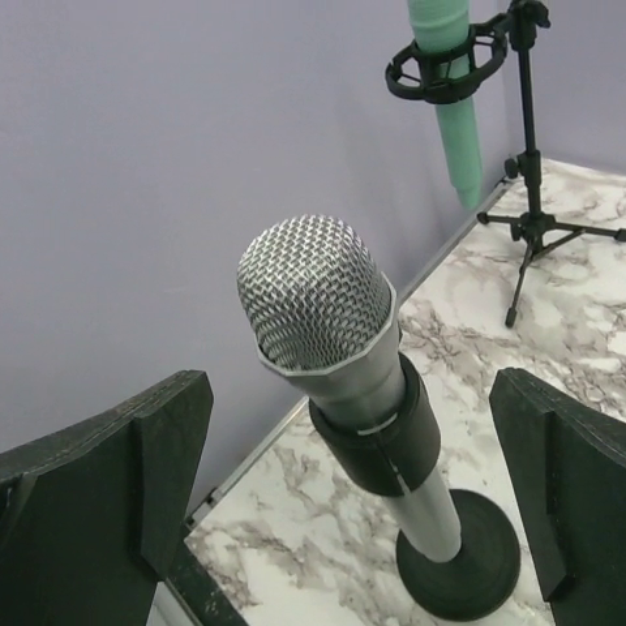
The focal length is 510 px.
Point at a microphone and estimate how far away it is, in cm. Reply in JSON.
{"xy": [438, 22], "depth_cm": 37.4}
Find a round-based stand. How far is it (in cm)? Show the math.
Position in the image: (462, 590)
Opposite edges: (414, 599), (509, 520)
Size in the image = sqrt((509 - 414)**2 + (599 - 520)**2) = 124 px
Actual size ~ 10.8 cm
Distance = focal length * actual size / size in the image = 510 * 10.8 / 124 = 44.4 cm
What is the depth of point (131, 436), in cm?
10.0
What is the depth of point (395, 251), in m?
0.69
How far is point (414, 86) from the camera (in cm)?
40.4
